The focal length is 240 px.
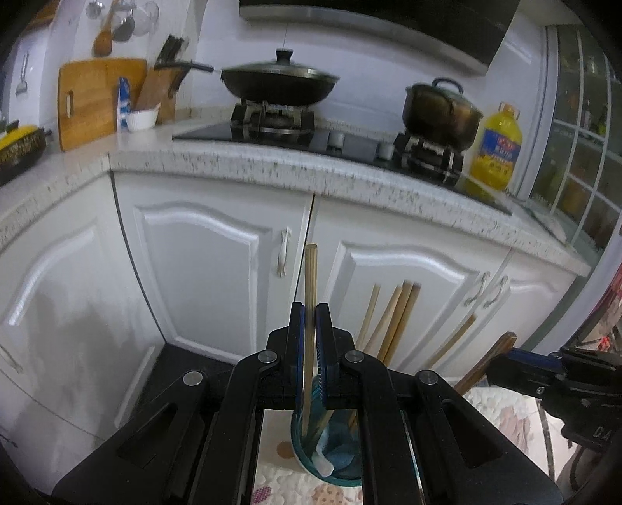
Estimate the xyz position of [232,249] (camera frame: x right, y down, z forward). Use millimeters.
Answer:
(-149, -10, 456)

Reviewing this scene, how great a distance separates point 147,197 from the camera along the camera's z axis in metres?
0.403

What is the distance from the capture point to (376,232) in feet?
1.325

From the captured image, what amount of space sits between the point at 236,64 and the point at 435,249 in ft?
3.003

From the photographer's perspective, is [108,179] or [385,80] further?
[385,80]

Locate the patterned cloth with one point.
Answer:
(284, 482)

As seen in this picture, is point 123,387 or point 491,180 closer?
point 123,387

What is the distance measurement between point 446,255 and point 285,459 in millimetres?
440

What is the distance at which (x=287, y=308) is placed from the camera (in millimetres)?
539

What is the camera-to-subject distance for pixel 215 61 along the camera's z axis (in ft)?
2.154

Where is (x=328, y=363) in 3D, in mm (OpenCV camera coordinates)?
(7, 38, 78)

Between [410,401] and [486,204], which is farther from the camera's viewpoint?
[486,204]

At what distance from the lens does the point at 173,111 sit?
0.626m

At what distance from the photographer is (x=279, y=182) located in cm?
34.5

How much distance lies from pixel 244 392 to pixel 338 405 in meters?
0.030

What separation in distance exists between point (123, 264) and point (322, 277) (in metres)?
0.505

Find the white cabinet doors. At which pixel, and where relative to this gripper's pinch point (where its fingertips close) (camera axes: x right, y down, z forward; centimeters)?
(202,272), offset (-23.7, 0.7, 37.4)

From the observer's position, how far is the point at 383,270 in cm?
45.0

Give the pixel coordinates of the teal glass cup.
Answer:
(308,464)

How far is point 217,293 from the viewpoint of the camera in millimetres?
538
